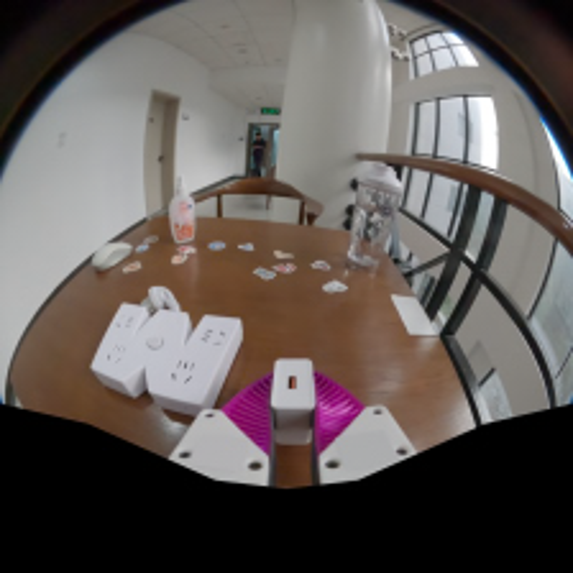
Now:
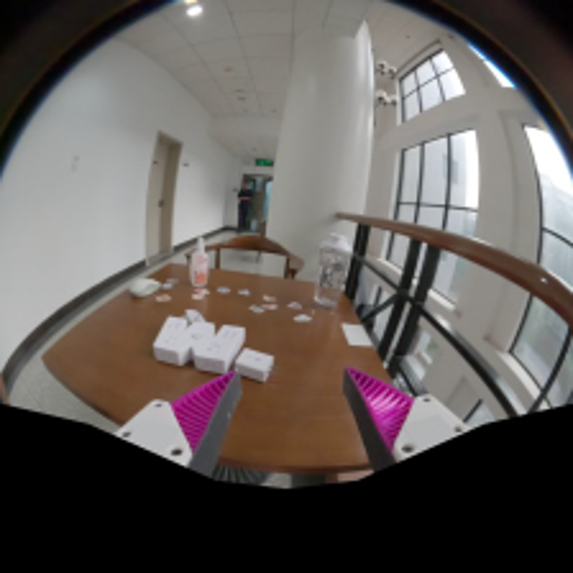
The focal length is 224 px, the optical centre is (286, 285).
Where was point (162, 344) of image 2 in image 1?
[101, 363]
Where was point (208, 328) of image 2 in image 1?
[179, 324]
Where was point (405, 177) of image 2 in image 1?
[420, 129]
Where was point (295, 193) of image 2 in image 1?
[307, 131]
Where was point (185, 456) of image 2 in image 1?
on the gripper
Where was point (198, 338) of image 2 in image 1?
[158, 349]
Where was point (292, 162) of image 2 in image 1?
[303, 100]
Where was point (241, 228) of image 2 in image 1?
[249, 176]
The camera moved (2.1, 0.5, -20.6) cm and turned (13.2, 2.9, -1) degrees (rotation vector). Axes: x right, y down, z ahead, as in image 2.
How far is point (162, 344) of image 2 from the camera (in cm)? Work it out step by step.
In image 1: (101, 363)
Lens distortion: too large to triangulate
Depth by eye ~ 32.8 cm
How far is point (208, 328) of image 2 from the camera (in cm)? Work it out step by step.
In image 1: (179, 324)
Lens distortion: too large to triangulate
Depth by eye ~ 40.1 cm
